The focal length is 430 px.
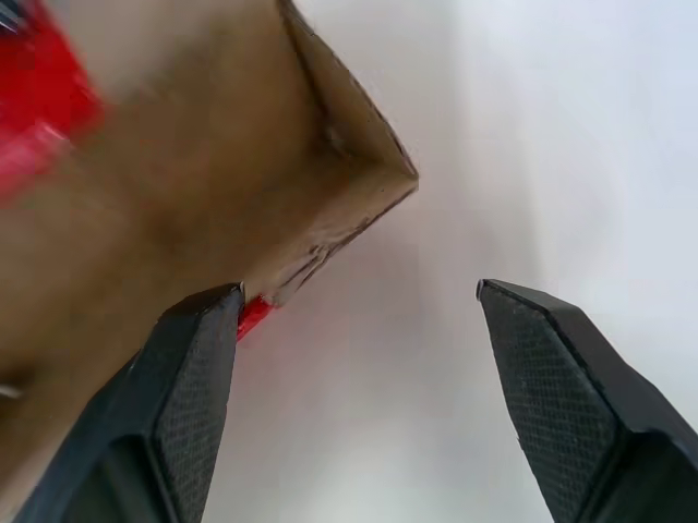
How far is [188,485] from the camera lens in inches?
2.47

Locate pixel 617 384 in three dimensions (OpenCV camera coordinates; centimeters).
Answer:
(3.9, 1.8, 6.0)

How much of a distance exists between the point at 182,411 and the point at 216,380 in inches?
0.55

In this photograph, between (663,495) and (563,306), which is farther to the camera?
(563,306)

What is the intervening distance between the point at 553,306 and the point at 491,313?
19 mm

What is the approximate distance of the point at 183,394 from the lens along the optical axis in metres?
0.06

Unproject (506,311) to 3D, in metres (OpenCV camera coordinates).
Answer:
(0.033, 0.010, 0.085)

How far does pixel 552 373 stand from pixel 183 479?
0.06m

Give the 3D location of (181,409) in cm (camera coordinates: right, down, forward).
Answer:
(-2.3, 2.1, 6.1)

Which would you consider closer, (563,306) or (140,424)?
(140,424)

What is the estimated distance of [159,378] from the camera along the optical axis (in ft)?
0.20

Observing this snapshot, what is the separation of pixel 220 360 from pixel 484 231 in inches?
3.29

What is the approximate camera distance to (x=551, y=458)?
0.07m

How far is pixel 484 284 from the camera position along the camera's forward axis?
99 mm

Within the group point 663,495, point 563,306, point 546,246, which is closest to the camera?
point 663,495

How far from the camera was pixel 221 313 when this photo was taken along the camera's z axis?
0.268ft

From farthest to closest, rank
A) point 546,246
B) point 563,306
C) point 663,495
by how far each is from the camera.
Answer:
point 546,246 > point 563,306 > point 663,495

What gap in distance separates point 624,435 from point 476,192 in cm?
8.8

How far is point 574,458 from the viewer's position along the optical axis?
0.06 metres

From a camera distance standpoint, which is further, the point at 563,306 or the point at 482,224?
the point at 482,224

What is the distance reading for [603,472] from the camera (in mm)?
58

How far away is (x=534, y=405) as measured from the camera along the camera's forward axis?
0.07 meters
